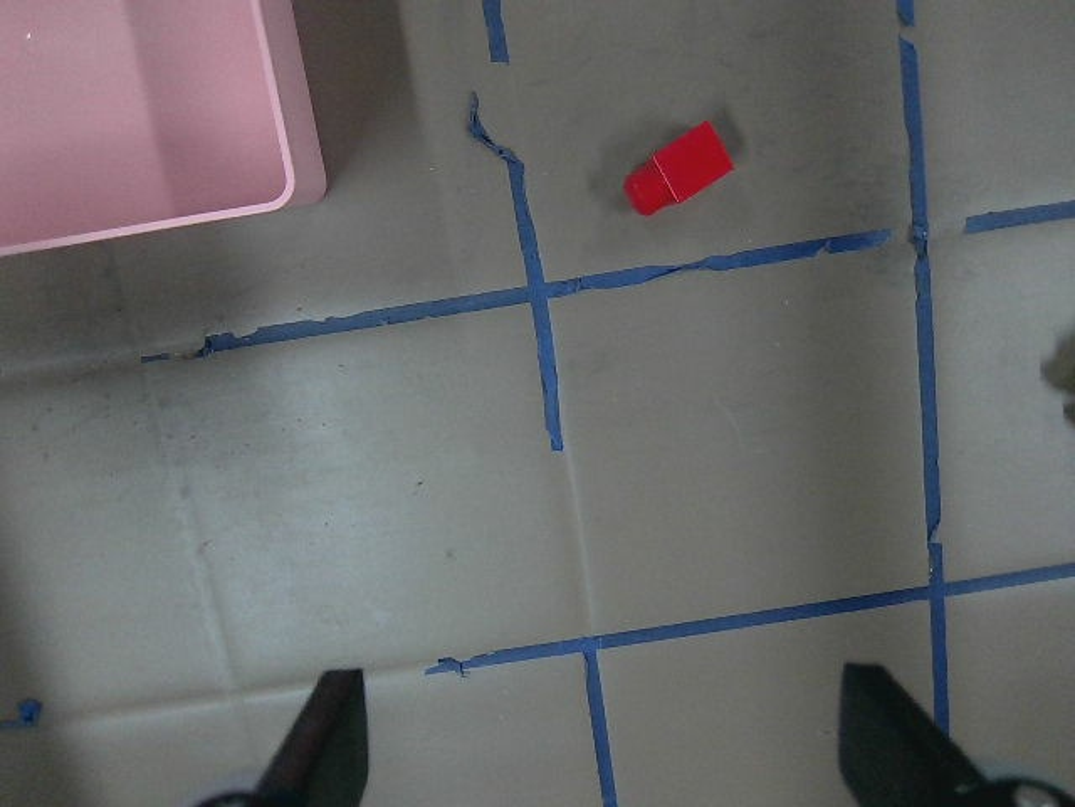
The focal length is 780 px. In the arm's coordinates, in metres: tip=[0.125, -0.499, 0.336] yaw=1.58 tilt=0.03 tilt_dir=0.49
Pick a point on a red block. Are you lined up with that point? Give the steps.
Red block: at (681, 165)
Where the gripper would land: (553, 421)
Gap right in the picture ≈ 0.072 m
Gap up in the picture ≈ 0.149 m
Picture right, in the arm's axes = (cos(yaw), sin(yaw)) = (cos(1.58), sin(1.58)) = (-0.009, 1.000)
Picture up, in the arm's axes = (-sin(yaw), cos(yaw)) = (-1.000, -0.009)
Move = gap right × picture right + gap up × picture up = 0.072 × (-0.009, 1.000) + 0.149 × (-1.000, -0.009) = (-0.150, 0.071) m
New position = tip + move = (0.125, -0.499) + (-0.150, 0.071) = (-0.025, -0.428) m
Length of the move = √((-0.150)² + 0.071²) = 0.166 m
Lined up (within 0.02 m)? 0.166 ≥ 0.02, so no
